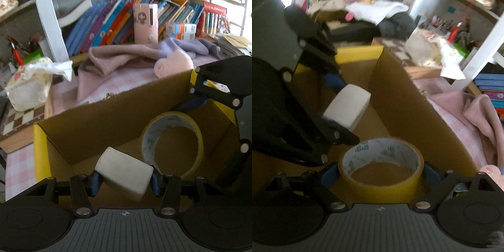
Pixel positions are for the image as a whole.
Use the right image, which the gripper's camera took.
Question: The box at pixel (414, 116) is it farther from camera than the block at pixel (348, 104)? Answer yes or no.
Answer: Yes

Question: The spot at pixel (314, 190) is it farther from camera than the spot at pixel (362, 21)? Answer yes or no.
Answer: No

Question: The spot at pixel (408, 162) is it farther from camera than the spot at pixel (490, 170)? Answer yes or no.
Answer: No

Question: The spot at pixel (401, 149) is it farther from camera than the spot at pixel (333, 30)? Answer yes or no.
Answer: No

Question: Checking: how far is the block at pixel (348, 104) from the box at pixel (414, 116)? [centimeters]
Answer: approx 9.2 centimetres

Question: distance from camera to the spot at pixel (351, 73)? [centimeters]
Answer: Roughly 20.8 centimetres.

